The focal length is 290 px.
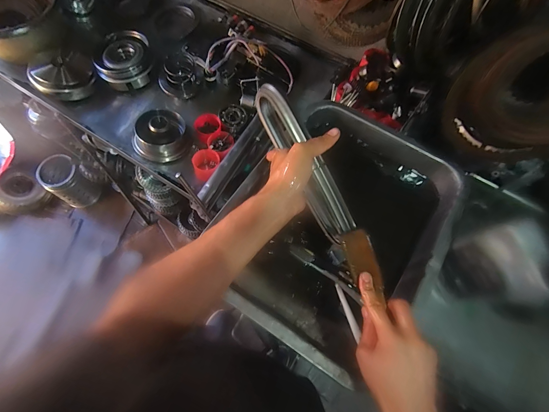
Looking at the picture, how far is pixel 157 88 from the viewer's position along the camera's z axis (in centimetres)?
84.9

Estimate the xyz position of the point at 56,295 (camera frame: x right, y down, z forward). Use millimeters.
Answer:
(-1183, 485, 1484)

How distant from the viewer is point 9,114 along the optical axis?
1.25 m

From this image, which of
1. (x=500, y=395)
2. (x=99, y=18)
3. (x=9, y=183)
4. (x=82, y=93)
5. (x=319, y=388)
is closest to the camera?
(x=500, y=395)

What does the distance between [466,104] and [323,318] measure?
44.1 cm

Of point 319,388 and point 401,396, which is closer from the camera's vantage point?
point 401,396

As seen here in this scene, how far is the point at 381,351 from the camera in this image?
348 millimetres

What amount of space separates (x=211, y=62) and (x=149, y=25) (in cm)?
29.9

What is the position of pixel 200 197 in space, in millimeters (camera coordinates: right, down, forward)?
(-169, -17, 647)

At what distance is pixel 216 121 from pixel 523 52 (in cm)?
60.3

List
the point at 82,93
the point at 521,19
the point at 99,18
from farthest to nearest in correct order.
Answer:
the point at 99,18 > the point at 82,93 > the point at 521,19

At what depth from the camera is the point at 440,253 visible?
0.53m

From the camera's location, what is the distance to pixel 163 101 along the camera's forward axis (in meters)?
0.83

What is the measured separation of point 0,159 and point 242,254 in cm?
197.9

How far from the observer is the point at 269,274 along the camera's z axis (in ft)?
1.84

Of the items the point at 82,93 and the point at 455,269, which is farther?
the point at 82,93

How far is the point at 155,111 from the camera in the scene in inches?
28.78

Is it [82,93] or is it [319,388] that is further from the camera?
[319,388]

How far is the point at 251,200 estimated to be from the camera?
0.36m

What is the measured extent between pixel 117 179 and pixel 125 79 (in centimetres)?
43.7

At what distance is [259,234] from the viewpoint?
364 mm

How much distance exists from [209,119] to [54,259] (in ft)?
4.51

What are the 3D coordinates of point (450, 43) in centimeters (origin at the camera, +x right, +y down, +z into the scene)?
(29.7, -27.6, 51.6)
